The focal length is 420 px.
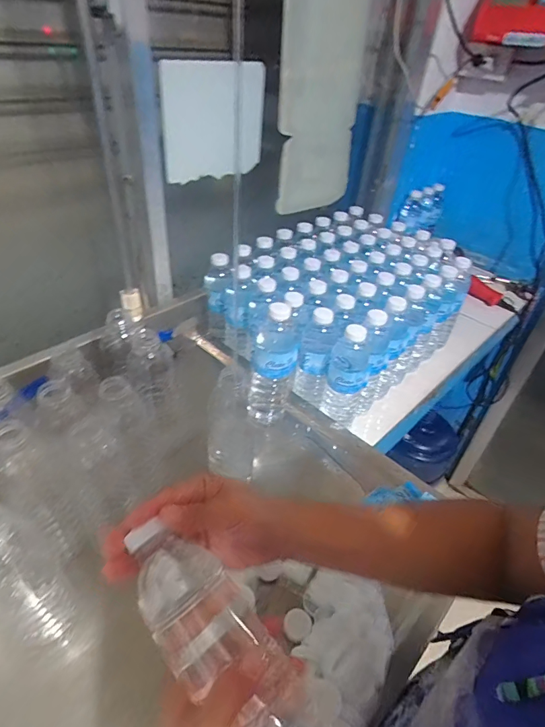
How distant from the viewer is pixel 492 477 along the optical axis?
1657 millimetres

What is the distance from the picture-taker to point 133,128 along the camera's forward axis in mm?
597

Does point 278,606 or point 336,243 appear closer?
point 278,606

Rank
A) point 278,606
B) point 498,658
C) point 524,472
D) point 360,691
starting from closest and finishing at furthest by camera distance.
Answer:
point 498,658, point 360,691, point 278,606, point 524,472

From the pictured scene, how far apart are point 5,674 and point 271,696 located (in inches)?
14.67

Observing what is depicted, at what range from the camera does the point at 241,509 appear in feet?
1.08

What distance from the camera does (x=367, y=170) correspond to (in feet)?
3.70

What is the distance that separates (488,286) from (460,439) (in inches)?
23.54

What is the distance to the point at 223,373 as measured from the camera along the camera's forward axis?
0.47 metres

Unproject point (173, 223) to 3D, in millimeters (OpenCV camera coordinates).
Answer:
(-170, -241, 718)

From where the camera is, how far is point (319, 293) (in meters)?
0.72

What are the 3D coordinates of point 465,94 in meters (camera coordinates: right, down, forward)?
(0.492, -0.686, 1.062)

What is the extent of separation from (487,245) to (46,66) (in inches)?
45.44

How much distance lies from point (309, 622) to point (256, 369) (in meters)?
0.33

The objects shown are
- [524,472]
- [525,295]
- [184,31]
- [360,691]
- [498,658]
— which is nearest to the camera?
[498,658]

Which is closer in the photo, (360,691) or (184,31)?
(360,691)

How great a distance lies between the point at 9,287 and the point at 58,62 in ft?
1.26

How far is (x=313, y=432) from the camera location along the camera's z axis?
683 millimetres

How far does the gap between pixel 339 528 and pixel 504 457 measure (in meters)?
1.62

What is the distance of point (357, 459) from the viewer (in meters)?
0.64

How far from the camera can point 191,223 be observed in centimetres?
73.4

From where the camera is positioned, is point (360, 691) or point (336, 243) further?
point (336, 243)

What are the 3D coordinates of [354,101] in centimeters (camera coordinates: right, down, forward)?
(19.1, -60.5, 96.3)
